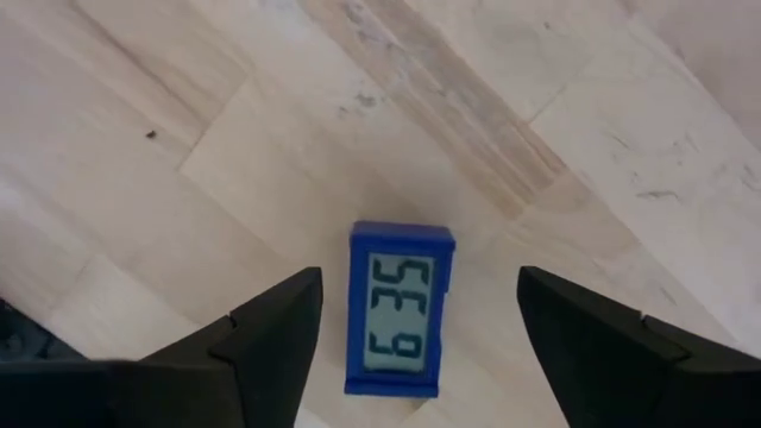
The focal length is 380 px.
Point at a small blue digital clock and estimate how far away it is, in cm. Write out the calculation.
Position in the image: (400, 310)
Opposite edges: (394, 396), (403, 224)
Size in pixels = √((403 - 394)² + (396 - 224)²) = 172 px
Actual size ≈ 6.4 cm
Distance = focal length · actual size / size in pixels = 380 · 6.4 / 172 = 14.1 cm
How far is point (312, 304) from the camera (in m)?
0.092
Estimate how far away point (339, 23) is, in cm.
12.4
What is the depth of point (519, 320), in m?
0.152
